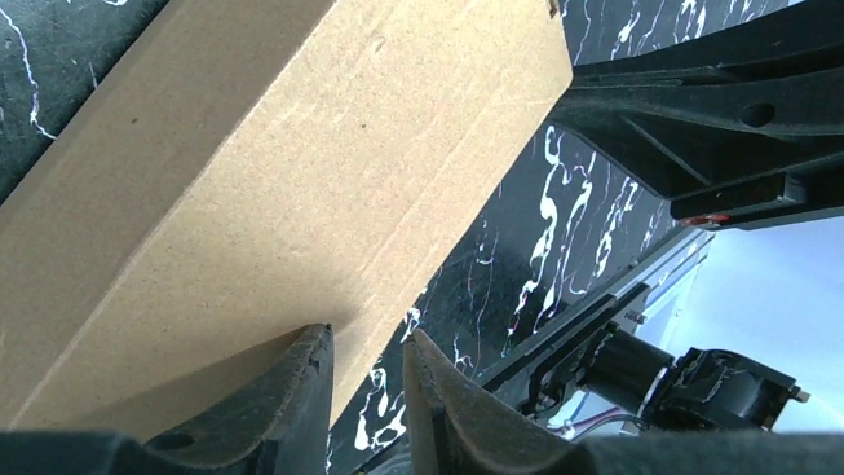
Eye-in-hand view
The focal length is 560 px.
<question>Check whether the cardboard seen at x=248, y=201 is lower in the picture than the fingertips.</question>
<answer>No</answer>
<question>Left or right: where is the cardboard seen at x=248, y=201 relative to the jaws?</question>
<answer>Left</answer>
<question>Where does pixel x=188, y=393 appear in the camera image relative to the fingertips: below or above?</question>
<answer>Below</answer>
